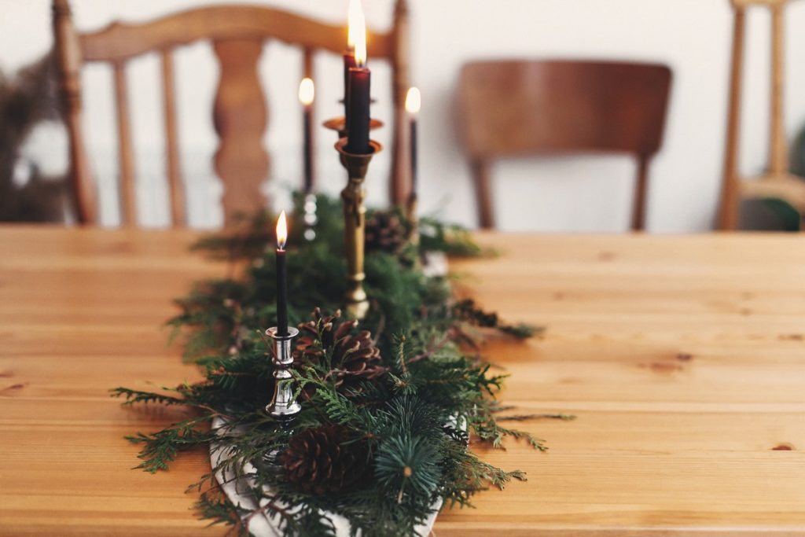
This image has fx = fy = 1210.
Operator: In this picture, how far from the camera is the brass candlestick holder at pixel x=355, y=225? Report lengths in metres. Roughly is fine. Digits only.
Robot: 1.22
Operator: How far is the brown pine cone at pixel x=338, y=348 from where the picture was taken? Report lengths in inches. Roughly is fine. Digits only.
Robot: 42
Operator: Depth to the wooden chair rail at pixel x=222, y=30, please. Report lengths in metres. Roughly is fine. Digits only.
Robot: 1.79
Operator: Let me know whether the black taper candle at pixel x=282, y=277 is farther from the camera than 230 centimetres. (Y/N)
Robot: N
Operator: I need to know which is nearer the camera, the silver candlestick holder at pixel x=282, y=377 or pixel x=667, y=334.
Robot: silver candlestick holder at pixel x=282, y=377
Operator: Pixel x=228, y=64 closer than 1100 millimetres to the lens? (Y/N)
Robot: N
